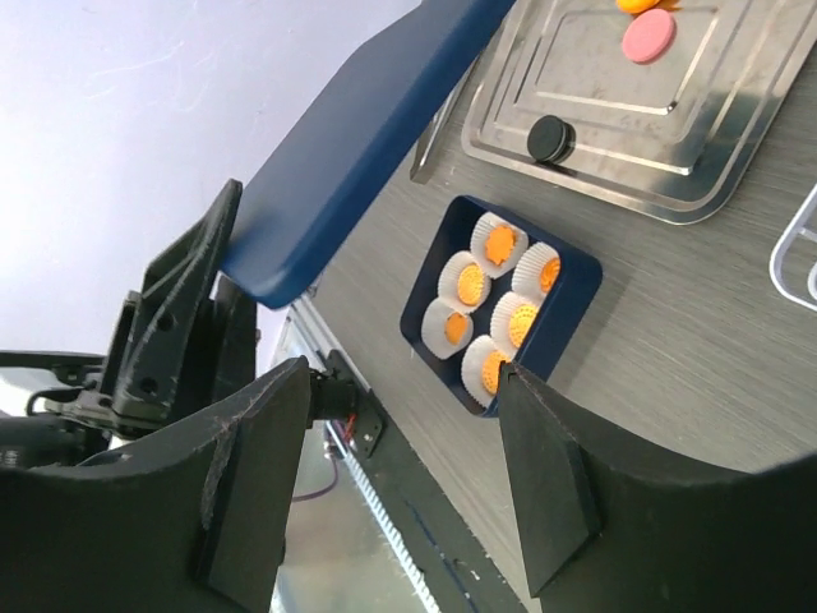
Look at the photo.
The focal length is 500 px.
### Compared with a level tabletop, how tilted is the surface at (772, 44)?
Approx. 0 degrees

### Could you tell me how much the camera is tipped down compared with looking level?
Approx. 36 degrees

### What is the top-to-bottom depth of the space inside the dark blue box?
Approx. 4.8 centimetres

